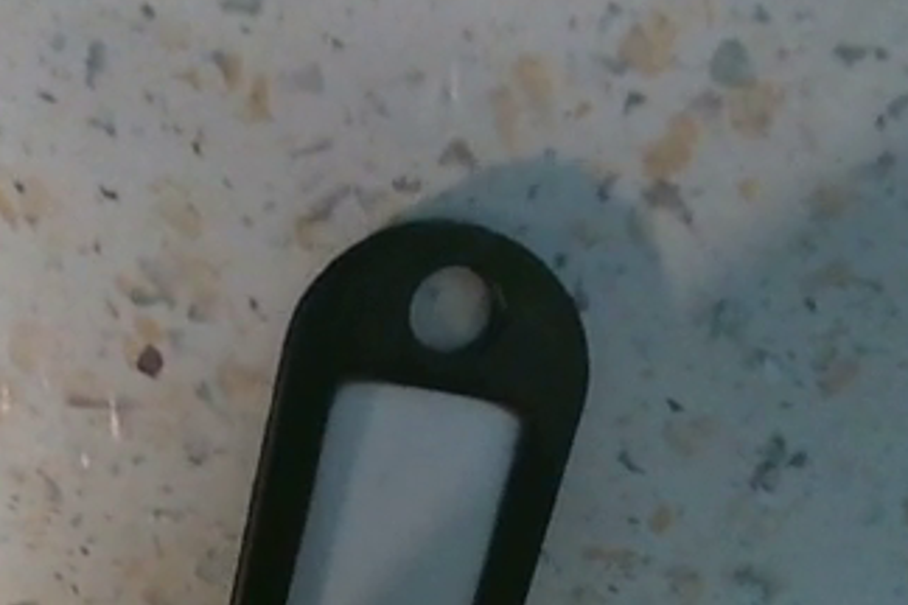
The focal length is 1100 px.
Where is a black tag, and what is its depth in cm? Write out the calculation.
Pixel: (413, 452)
Edge pixels: (257, 487), (535, 567)
Size in the image = √((535 - 257)² + (567 - 487)²) = 289 px
True size ≈ 2.2 cm
Distance = focal length × true size / size in the image = 1100 × 2.2 / 289 = 8.4 cm
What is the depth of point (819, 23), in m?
0.073
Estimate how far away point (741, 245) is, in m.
0.078
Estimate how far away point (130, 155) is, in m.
0.073
